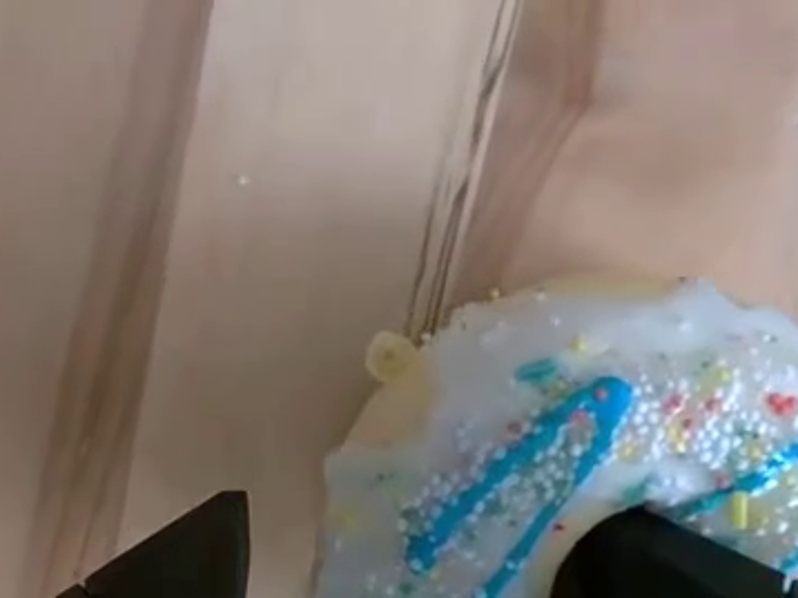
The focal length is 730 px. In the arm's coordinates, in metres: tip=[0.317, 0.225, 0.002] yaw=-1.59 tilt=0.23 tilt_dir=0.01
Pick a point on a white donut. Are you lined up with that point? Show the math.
White donut: at (511, 543)
Where the gripper would land: (421, 518)
Error right in the image ≈ 0.009 m
Error up in the image ≈ 0.004 m
Image right, in the arm's axes = (cos(yaw), sin(yaw)) = (cos(-1.59), sin(-1.59)) = (-0.019, -1.000)
Image up, in the arm's axes = (-sin(yaw), cos(yaw)) = (1.000, -0.019)
Move = error right × image right + error up × image up = 0.009 × (-0.019, -1.000) + 0.004 × (1.000, -0.019) = (0.004, -0.009) m
Goal = tip + move = (0.317, 0.225) + (0.004, -0.009) = (0.321, 0.216) m
Distance to move = √(0.004² + (-0.009)²) = 0.010 m
Lined up (within 0.02 m)? 0.010 < 0.02, so yes
